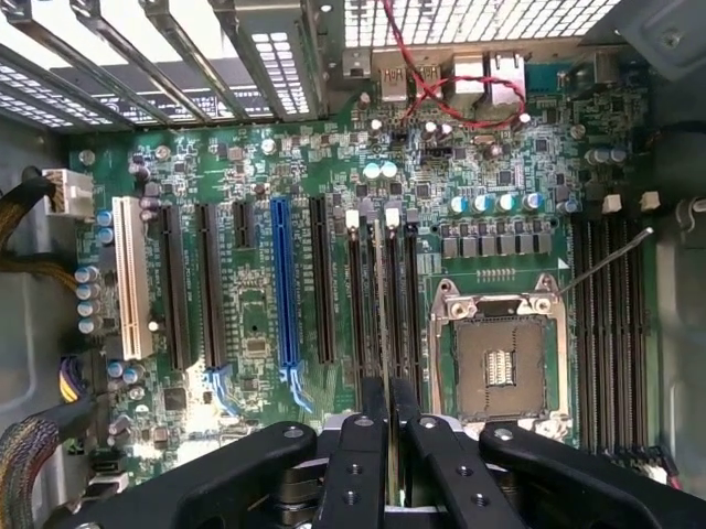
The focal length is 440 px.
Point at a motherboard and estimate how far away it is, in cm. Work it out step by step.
Position in the image: (270, 265)
Opposite edges: (80, 293), (649, 250)
Span in pixels = √((649 − 80)² + (293 − 250)²) = 571 px
Real span ≈ 31.6 cm
Distance from the camera = focal length × real span / span in pixels = 440 × 31.6 / 571 = 24.4 cm
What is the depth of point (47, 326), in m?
0.225
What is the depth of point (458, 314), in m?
0.238
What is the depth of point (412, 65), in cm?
21.6
